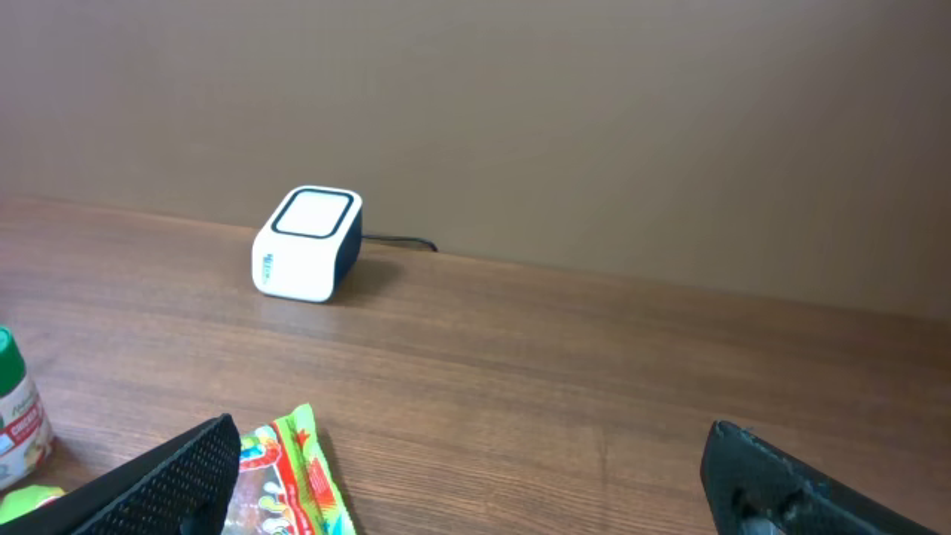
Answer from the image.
In the wrist camera's image, what's the vertical gap between the candy bag seen at [286, 498] and the gripper's pointing direction in centimeters?
15.0 down

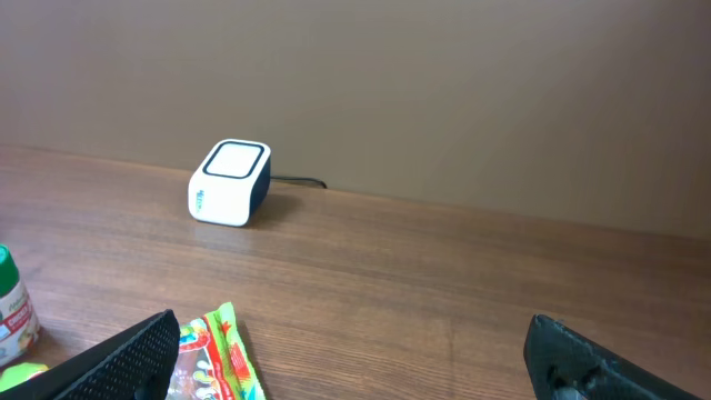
In the wrist camera's image, what's the vertical gap between the candy bag seen at [213, 372] and the gripper's pointing direction in centimeters?
15.0 down

